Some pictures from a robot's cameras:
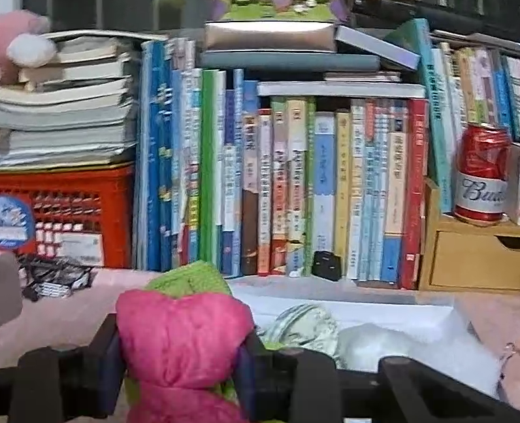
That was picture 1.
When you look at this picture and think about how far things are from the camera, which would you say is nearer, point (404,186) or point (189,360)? point (189,360)
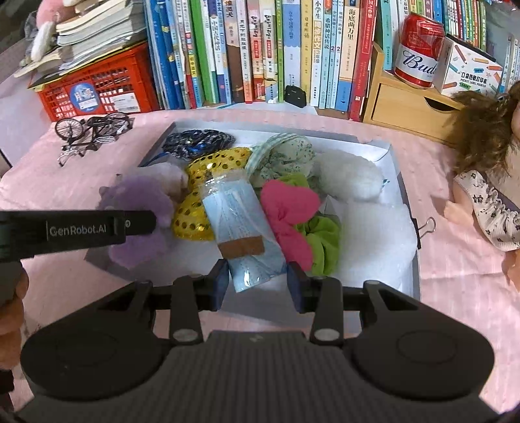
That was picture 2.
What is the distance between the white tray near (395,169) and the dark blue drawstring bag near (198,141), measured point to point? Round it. around 9 inches
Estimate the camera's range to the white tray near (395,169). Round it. around 10 inches
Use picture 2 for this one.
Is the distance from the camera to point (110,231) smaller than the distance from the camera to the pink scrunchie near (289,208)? yes
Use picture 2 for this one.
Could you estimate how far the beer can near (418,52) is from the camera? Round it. around 9 inches
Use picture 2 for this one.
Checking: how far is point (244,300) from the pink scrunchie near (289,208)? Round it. around 3 inches
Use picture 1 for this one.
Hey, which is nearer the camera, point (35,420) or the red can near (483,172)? point (35,420)
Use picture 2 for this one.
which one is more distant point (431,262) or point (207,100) point (207,100)
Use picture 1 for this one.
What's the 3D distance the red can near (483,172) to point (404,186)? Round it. around 4 inches
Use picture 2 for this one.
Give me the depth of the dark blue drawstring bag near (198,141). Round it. around 10 inches
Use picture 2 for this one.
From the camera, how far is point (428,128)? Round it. around 13 inches
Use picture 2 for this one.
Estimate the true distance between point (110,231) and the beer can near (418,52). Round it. around 16 inches
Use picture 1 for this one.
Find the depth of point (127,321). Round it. around 5 inches
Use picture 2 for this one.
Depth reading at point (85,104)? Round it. around 16 inches
